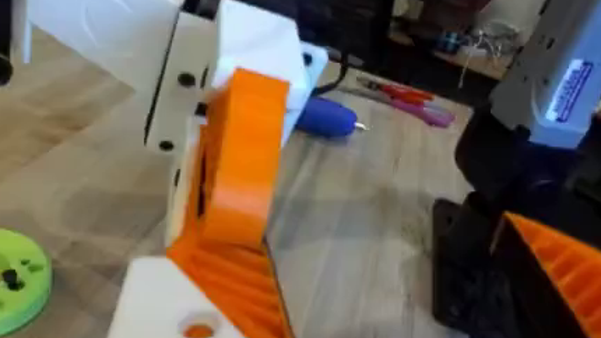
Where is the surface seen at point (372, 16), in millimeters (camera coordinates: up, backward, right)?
(454, -1573, 212)

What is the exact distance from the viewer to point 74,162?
472 mm

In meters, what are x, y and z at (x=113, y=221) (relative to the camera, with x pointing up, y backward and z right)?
(-0.044, -0.416, -0.157)

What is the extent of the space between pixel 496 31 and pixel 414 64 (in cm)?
31.9

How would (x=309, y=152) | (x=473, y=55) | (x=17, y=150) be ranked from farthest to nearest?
(x=473, y=55)
(x=309, y=152)
(x=17, y=150)

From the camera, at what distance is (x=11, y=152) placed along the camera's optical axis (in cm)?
45.8

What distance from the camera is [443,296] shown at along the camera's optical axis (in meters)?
0.442

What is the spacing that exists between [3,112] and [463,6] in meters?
1.507

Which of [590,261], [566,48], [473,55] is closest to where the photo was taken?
[590,261]

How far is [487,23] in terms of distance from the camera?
5.962 ft

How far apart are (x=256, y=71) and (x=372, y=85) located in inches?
28.40

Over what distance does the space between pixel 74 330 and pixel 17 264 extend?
6.0 centimetres

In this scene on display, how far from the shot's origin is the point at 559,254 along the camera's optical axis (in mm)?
144

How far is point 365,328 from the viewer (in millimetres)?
394

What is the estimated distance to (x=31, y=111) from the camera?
52.9 cm

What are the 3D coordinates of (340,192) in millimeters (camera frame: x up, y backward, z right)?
(-26, -563, 43)

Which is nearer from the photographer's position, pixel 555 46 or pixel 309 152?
pixel 555 46

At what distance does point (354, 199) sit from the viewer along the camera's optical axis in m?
0.556

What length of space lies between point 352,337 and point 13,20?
306 millimetres

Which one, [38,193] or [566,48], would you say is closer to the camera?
[566,48]

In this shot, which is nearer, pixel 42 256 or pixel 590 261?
pixel 590 261

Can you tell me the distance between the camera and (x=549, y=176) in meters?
0.417

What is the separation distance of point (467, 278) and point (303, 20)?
12.72 inches
